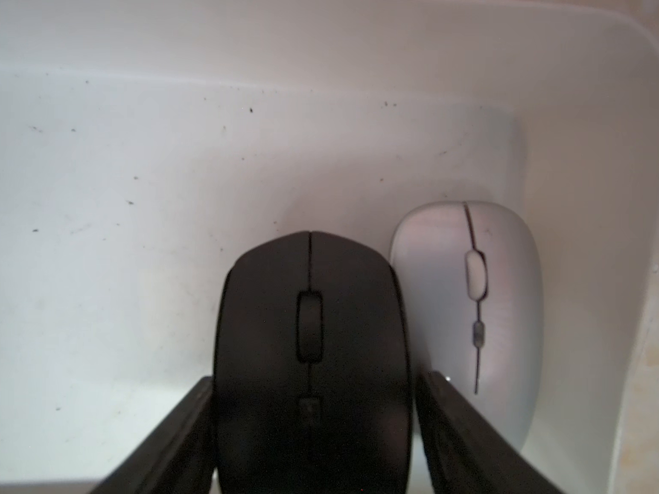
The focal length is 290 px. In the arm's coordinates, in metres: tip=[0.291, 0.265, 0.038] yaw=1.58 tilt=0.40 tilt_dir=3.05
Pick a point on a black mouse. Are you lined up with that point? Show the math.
Black mouse: pixel (311, 336)
Going straight down, the gripper lands at: (317, 398)
Gap right in the picture ≈ -0.003 m
Gap up in the picture ≈ 0.026 m
Picture right, in the arm's axes = (cos(yaw), sin(yaw)) = (cos(1.58), sin(1.58)) = (-0.009, 1.000)
Picture up, in the arm's axes = (-sin(yaw), cos(yaw)) = (-1.000, -0.009)
Move = gap right × picture right + gap up × picture up = -0.003 × (-0.009, 1.000) + 0.026 × (-1.000, -0.009) = (-0.026, -0.003) m
Target = tip + move = (0.291, 0.265) + (-0.026, -0.003) = (0.265, 0.262) m
Distance to move = √((-0.026)² + (-0.003)²) = 0.026 m
Lined up (within 0.02 m)? 0.026 ≥ 0.02, so no
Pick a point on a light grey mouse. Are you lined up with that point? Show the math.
Light grey mouse: pixel (469, 301)
Going straight down, the gripper lands at: (317, 398)
Gap right in the picture ≈ 0.051 m
Gap up in the picture ≈ 0.030 m
Picture right, in the arm's axes = (cos(yaw), sin(yaw)) = (cos(1.58), sin(1.58)) = (-0.009, 1.000)
Picture up, in the arm's axes = (-sin(yaw), cos(yaw)) = (-1.000, -0.009)
Move = gap right × picture right + gap up × picture up = 0.051 × (-0.009, 1.000) + 0.030 × (-1.000, -0.009) = (-0.030, 0.051) m
Target = tip + move = (0.291, 0.265) + (-0.030, 0.051) = (0.261, 0.316) m
Distance to move = √((-0.030)² + 0.051²) = 0.059 m
Lined up (within 0.02 m)? 0.059 ≥ 0.02, so no
